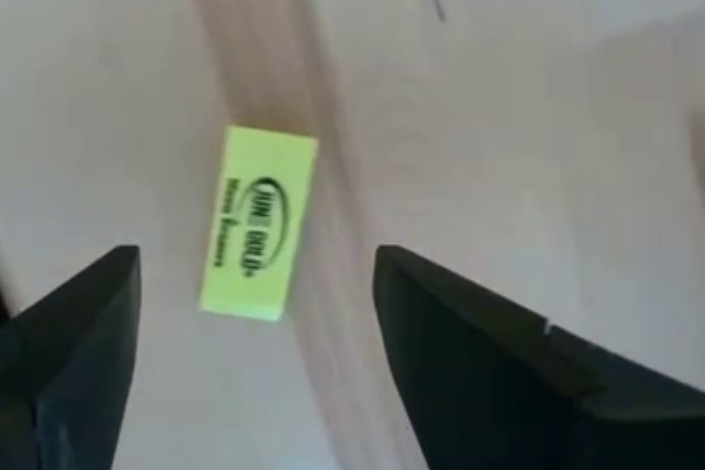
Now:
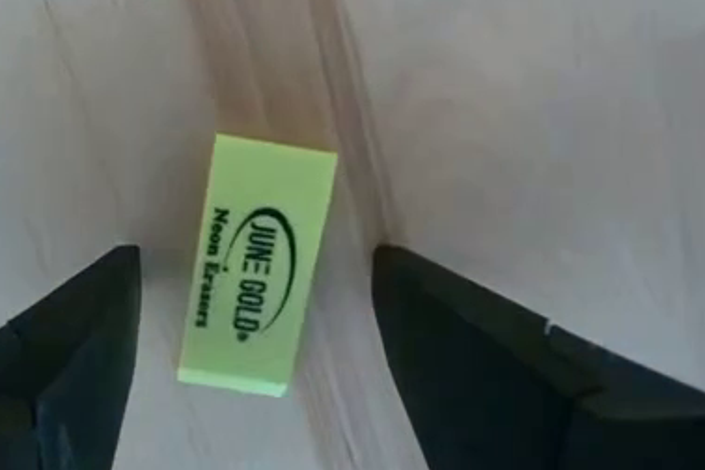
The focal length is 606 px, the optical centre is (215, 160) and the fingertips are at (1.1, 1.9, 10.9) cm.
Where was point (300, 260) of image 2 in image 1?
[291, 216]
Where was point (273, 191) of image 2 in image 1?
[270, 165]
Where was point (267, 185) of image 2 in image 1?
[266, 161]
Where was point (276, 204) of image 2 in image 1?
[273, 175]
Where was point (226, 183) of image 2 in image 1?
[236, 160]
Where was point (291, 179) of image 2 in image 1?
[284, 157]
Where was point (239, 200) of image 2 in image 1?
[246, 172]
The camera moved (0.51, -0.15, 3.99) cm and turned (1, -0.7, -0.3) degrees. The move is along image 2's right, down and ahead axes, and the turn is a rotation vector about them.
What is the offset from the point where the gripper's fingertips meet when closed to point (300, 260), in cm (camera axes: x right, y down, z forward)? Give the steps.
Same point in image 1: (291, 216)
Lens distortion: small
Corrected for the turn = (291, 216) rotated by (-1, 0.7, 0.3) degrees = (298, 227)
Disparity in y = 227 - 260 = -33 px
Pixels from centre = 227 - 160 = 67 px
Depth = (focal length * move down - pixels from centre * move ahead) / disparity = (606 * (-0.15) - 67 * 3.99) / (-33) = (-90.9 - 267.33) / (-33) = -358.23 / (-33) = 10.9 cm
Right of the camera = (x - centre x) * depth / focal length = (300 - 215) * 10.9 / 606 = 1.5 cm
Down from the camera = (y - centre y) * depth / focal length = (260 - 160) * 10.9 / 606 = 1.8 cm
From the fingertips = (right, down, depth) - fingertips = (1.5, 1.8, 10.9) - (1.1, 1.9, 10.9) = (0.4, -0.1, 0.0) cm
Between the fingers? yes
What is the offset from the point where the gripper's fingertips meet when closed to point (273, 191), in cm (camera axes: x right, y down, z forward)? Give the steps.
Same point in image 1: (270, 165)
Lens distortion: small
Corrected for the turn = (270, 165) rotated by (-1, 0.7, 0.3) degrees = (277, 176)
Disparity in y = 176 - 191 = -15 px
Pixels from centre = 176 - 160 = 16 px
Depth = (focal length * move down - pixels from centre * move ahead) / disparity = (606 * (-0.15) - 16 * 3.99) / (-15) = (-90.9 - 63.84) / (-15) = -154.74 / (-15) = 10.3 cm
Right of the camera = (x - centre x) * depth / focal length = (273 - 215) * 10.3 / 606 = 1.0 cm
Down from the camera = (y - centre y) * depth / focal length = (191 - 160) * 10.3 / 606 = 0.5 cm
From the fingertips = (right, down, depth) - fingertips = (1.0, 0.5, 10.3) - (1.1, 1.9, 10.9) = (-0.1, -1.4, -0.6) cm
Between the fingers? maybe
